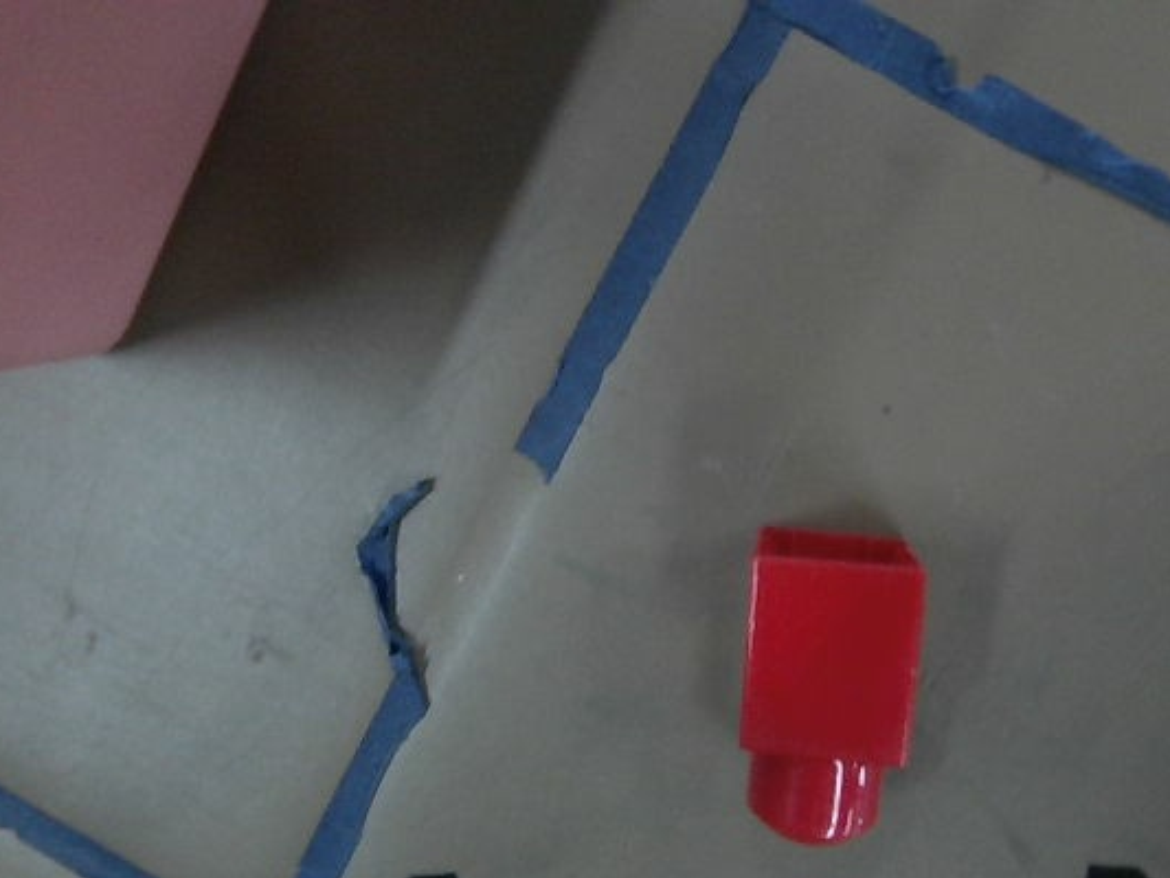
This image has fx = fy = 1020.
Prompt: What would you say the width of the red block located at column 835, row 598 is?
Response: 3.1 cm

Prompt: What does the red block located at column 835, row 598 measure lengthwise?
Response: 6.0 cm

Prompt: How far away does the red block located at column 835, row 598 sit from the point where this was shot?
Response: 18.1 cm

